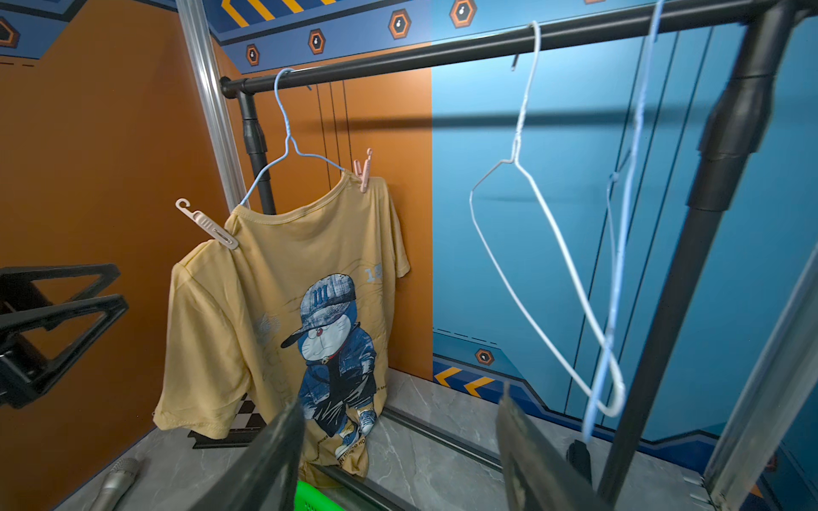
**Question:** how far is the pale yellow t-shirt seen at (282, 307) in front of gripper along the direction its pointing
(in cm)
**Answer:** 30.0 centimeters

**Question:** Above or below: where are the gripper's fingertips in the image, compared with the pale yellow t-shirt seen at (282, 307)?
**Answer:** below

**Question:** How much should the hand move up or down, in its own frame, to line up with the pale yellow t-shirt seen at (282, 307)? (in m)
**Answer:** 0.189 meters down

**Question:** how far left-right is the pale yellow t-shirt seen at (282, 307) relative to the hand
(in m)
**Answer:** 0.188 meters to the left

